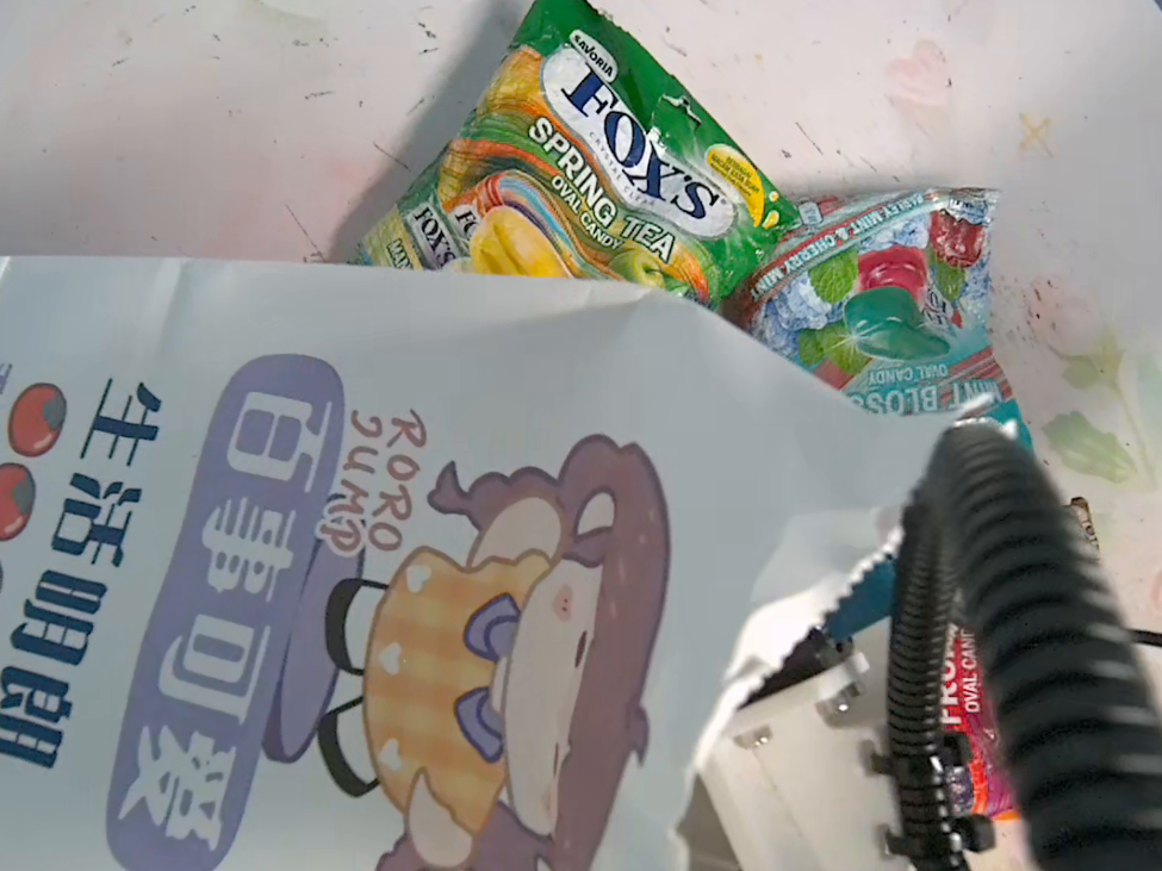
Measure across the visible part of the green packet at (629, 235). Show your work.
Real span ≈ 11.9 cm
Opposite edges: (467, 119), (725, 303)
Span in the image = √((725 − 467)² + (303 − 119)²) = 317 px
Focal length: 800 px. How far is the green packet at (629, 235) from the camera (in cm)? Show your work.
Distance from the camera = focal length × real span ÷ span in the image = 800 × 11.9 ÷ 317 = 30.0 cm
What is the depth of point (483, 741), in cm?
11.9
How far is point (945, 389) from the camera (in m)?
0.33
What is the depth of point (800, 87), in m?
0.39
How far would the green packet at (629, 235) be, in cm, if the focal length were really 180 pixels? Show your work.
Distance from the camera = focal length × real span ÷ span in the image = 180 × 11.9 ÷ 317 = 6.8 cm
